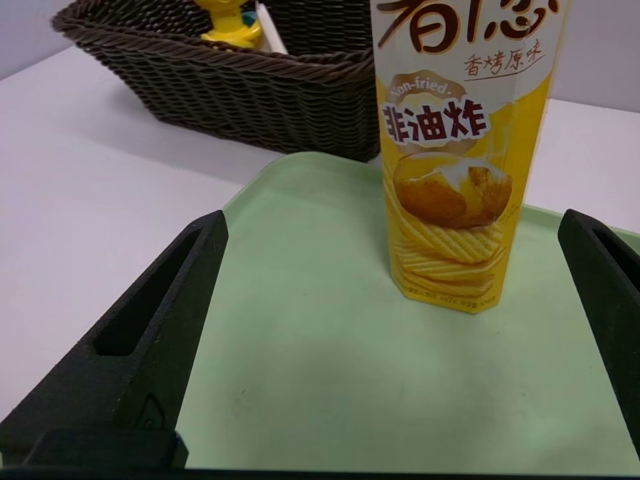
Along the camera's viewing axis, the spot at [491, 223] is 17.7 centimetres out.
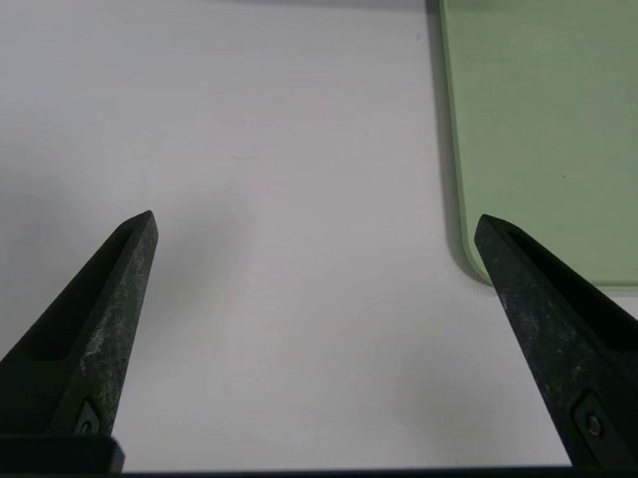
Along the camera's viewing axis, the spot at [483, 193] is 32.0 centimetres out.
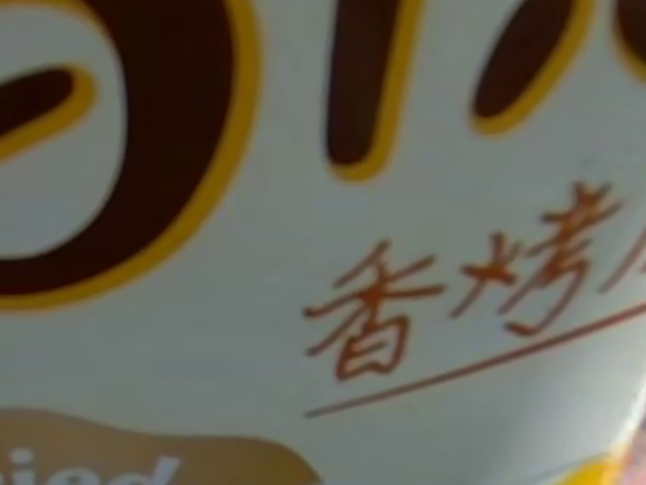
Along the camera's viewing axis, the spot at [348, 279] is 5.0 centimetres out.
